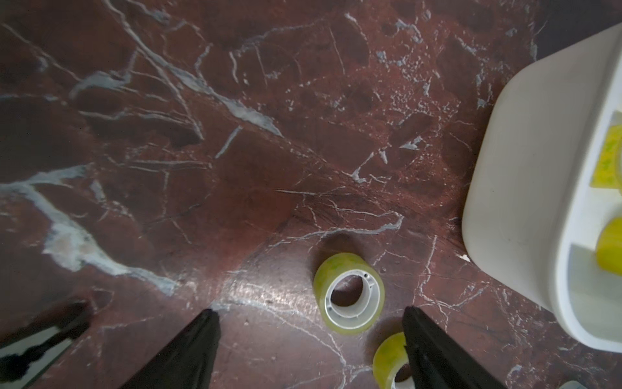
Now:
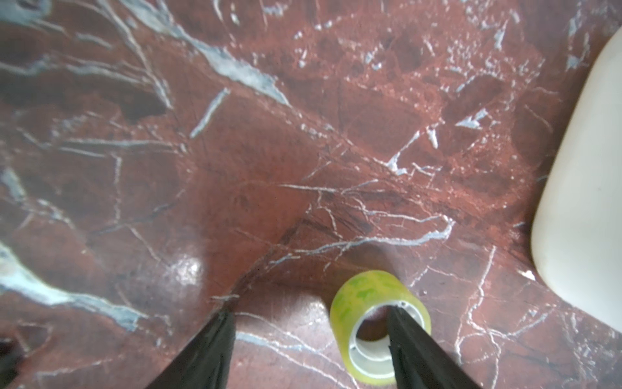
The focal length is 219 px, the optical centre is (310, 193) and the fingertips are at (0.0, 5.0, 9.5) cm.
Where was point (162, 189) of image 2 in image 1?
[195, 193]
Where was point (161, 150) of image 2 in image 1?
[195, 167]
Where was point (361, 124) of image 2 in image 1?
[332, 148]
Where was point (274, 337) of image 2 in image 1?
[271, 303]
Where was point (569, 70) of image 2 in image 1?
[479, 108]
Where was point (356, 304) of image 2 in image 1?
[329, 273]
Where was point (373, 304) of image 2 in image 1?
[341, 273]
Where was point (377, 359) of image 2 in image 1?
[349, 316]
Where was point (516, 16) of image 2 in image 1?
[437, 74]
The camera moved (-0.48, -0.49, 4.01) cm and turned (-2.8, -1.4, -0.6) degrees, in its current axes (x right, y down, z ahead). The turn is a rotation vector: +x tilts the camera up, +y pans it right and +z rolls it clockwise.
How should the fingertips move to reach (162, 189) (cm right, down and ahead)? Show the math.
In image 1: (195, 193)
Lens distortion: small
Without the rotation = (195, 193) rotated by (2.8, 1.4, 0.6) degrees = (202, 181)
Disparity in x = 202 - 162 = 40 px
Pixels from centre = 202 - 310 = -108 px
Depth = (focal length * move right - pixels from centre * move ahead) / disparity = (219 * (-0.48) - (-108) * 4.01) / 40 = (-105.12 - (-433.08)) / 40 = 327.96 / 40 = 8.2 cm
Right of the camera = (x - centre x) * depth / focal length = (162 - 310) * 8.2 / 219 = -5.5 cm
Down from the camera = (y - centre y) * depth / focal length = (189 - 193) * 8.2 / 219 = -0.1 cm
Offset = (right, down, depth) - fingertips = (-5.5, -0.1, 8.2) - (0.0, 5.0, 9.5) = (-5.5, -5.1, -1.3) cm
If I closed now, would that point be between the fingertips? no
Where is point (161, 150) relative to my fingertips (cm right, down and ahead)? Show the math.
In image 1: (195, 167)
Lens distortion: small
Without the rotation = (195, 167) rotated by (2.8, 1.4, 0.6) degrees = (201, 155)
Disparity in x = 201 - 161 = 40 px
Pixels from centre = 201 - 310 = -109 px
Depth = (focal length * move right - pixels from centre * move ahead) / disparity = (219 * (-0.48) - (-109) * 4.01) / 40 = (-105.12 - (-437.09)) / 40 = 331.97 / 40 = 8.3 cm
Right of the camera = (x - centre x) * depth / focal length = (161 - 310) * 8.3 / 219 = -5.6 cm
Down from the camera = (y - centre y) * depth / focal length = (150 - 193) * 8.3 / 219 = -1.6 cm
Offset = (right, down, depth) - fingertips = (-5.6, -1.6, 8.3) - (0.0, 5.0, 9.5) = (-5.6, -6.6, -1.2) cm
If I closed now, would that point be between the fingertips? no
